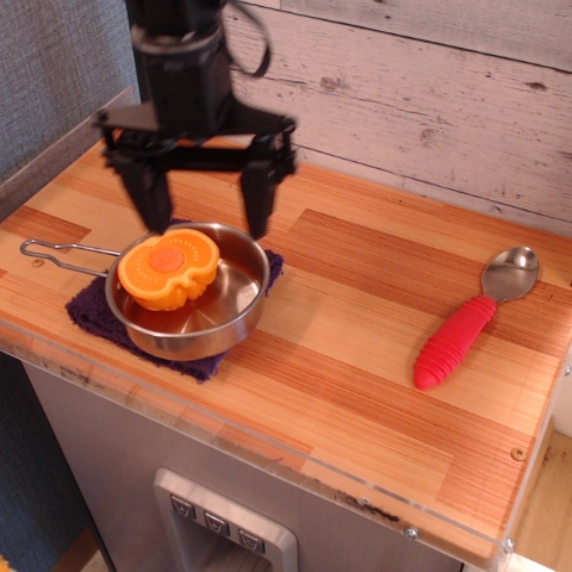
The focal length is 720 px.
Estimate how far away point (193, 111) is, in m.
0.340
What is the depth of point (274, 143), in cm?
36.3
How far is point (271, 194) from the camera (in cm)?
36.5
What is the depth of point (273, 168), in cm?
36.3
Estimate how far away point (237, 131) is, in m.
0.346
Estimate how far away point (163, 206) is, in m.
0.400
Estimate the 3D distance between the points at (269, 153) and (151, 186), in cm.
6.9
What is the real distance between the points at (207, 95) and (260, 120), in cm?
2.9
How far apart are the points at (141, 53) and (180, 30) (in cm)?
2.1
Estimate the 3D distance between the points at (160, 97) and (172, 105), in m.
0.007
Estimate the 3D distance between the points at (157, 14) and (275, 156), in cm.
8.7
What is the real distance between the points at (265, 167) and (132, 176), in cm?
6.9
